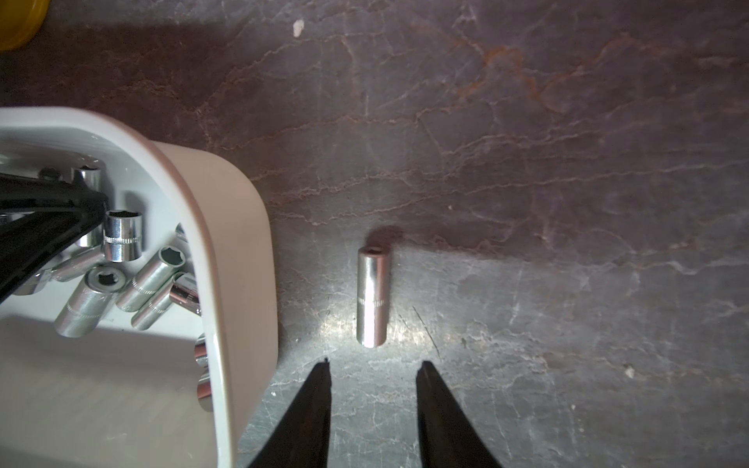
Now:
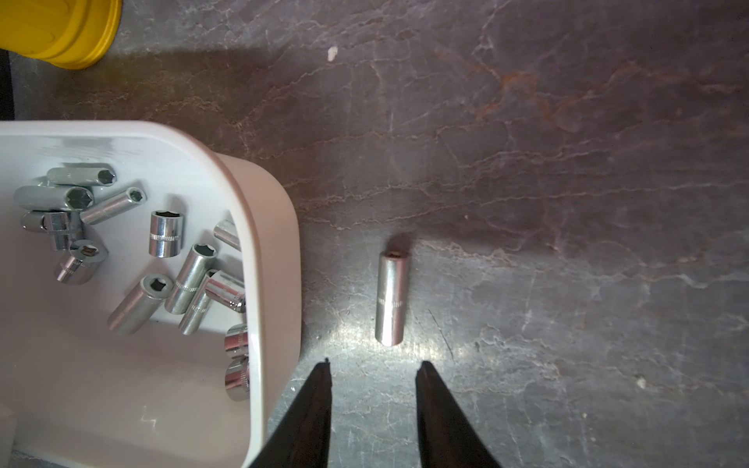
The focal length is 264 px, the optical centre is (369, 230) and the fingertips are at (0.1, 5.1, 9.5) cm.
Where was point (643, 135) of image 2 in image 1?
[635, 114]
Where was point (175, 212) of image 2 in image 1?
[132, 211]
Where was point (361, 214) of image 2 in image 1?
[338, 208]
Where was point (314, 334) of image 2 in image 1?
[293, 336]
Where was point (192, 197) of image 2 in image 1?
[149, 194]
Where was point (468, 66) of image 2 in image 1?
[449, 40]
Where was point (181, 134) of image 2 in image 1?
[111, 122]
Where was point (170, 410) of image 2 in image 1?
[137, 425]
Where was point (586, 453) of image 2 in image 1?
[574, 443]
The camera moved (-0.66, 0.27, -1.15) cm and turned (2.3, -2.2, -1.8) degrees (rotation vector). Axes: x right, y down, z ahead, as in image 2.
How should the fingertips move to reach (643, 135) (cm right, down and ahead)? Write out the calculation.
Same point in image 1: (635, 114)
Lens distortion: small
Corrected for the turn = (635, 114) rotated by (-2.3, 2.2, 1.8) degrees = (655, 131)
Disparity in x = 655 - 643 = 12 px
Pixels from centre = 655 - 369 = 286 px
Depth = (focal length * move right - pixels from centre * move ahead) / disparity = (264 * (-0.66) - 286 * (-1.15)) / 12 = (-174.24 - (-328.9)) / 12 = 154.66 / 12 = 12.9 cm
Right of the camera ~ 13.5 cm
Down from the camera ~ -4.4 cm
Offset = (right, down, depth) - fingertips = (13.5, -4.4, 12.9) - (0.1, 5.1, 9.5) = (13.4, -9.5, 3.4) cm
Is that point where the fingertips would close? no
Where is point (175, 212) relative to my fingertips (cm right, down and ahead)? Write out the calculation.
Same point in image 1: (132, 211)
Lens distortion: small
Corrected for the turn = (132, 211) rotated by (-2.3, 2.2, 1.8) degrees = (151, 215)
Disparity in x = 151 - 175 = -24 px
Pixels from centre = 151 - 369 = -218 px
Depth = (focal length * move right - pixels from centre * move ahead) / disparity = (264 * (-0.66) - (-218) * (-1.15)) / (-24) = (-174.24 - 250.7) / (-24) = -424.94 / (-24) = 17.7 cm
Right of the camera = (x - centre x) * depth / focal length = (175 - 369) * 17.7 / 264 = -13.0 cm
Down from the camera = (y - centre y) * depth / focal length = (212 - 230) * 17.7 / 264 = -1.2 cm
Offset = (right, down, depth) - fingertips = (-13.0, -1.2, 17.7) - (0.1, 5.1, 9.5) = (-13.1, -6.3, 8.2) cm
Is that point where the fingertips would close? no
